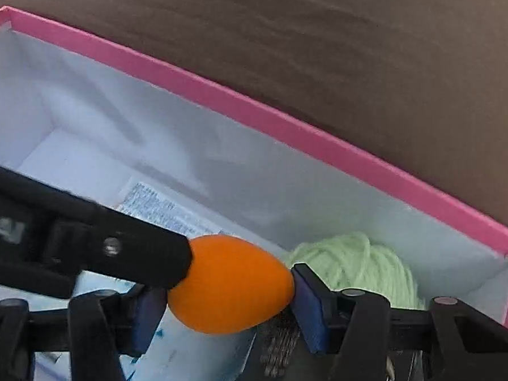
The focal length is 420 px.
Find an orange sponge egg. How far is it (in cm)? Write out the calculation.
Position in the image: (236, 285)
Endpoints: (214, 333), (252, 244)
Span in pixels = √((252 − 214)² + (333 − 244)²) = 97 px
True span ≈ 3.2 cm
Depth = focal length × true span / span in pixels = 420 × 3.2 / 97 = 13.9 cm
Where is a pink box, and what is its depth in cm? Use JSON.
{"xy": [72, 109], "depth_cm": 24.7}
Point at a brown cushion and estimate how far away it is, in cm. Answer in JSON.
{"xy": [497, 40], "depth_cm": 10.7}
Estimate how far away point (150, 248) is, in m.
0.102
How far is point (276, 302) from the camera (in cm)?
13.5
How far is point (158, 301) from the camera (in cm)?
12.6
